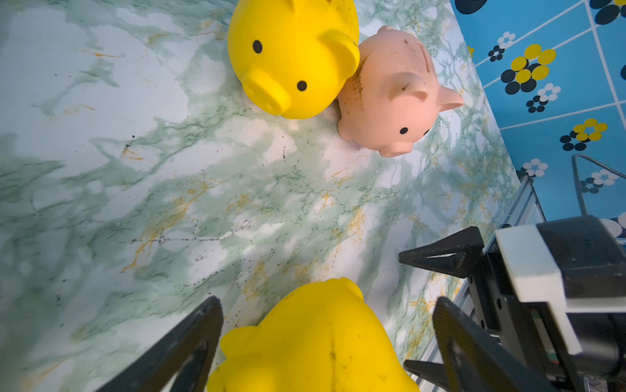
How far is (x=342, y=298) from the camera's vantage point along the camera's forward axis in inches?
5.72

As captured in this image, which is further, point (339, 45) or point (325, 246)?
point (325, 246)

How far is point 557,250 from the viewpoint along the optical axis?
11.5cm

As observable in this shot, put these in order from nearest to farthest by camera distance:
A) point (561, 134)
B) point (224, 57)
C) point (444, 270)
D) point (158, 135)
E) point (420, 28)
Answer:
point (158, 135), point (224, 57), point (444, 270), point (420, 28), point (561, 134)

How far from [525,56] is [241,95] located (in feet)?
2.094

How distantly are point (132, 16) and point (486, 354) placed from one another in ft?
0.937

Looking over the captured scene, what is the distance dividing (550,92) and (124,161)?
0.751 m

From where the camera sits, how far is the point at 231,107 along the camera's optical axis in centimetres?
20.3

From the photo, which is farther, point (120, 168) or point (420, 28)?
point (420, 28)

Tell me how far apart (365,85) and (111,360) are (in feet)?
0.875

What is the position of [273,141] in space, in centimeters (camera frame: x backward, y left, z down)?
(-22.0, 5.0, -4.1)

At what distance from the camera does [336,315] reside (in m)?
0.134

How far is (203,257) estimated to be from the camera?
172 millimetres

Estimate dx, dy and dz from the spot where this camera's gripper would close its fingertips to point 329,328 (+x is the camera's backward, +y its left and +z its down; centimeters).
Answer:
(-3.2, -0.4, 2.8)

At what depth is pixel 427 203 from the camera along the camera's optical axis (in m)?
0.334

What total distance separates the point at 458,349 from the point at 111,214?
20.8cm

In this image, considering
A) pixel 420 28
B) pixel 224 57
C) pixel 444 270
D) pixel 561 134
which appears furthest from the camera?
pixel 561 134

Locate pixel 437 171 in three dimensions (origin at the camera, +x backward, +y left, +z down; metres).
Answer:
(-0.362, -0.187, -0.021)

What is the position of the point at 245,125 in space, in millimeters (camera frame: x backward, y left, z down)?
(-207, 74, -52)

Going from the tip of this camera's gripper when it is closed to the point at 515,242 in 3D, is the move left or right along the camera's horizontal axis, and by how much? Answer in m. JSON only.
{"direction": "right", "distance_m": 0.113}

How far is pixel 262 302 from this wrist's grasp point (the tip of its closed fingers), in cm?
11.7

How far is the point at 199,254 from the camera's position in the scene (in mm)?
171

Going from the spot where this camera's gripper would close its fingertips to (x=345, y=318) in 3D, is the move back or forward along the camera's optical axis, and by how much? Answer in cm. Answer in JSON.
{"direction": "forward", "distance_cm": 3.8}

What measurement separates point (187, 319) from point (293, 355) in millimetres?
65

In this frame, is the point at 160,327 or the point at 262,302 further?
the point at 262,302

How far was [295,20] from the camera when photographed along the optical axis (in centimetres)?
14.1

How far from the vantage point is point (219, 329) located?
9.8 cm
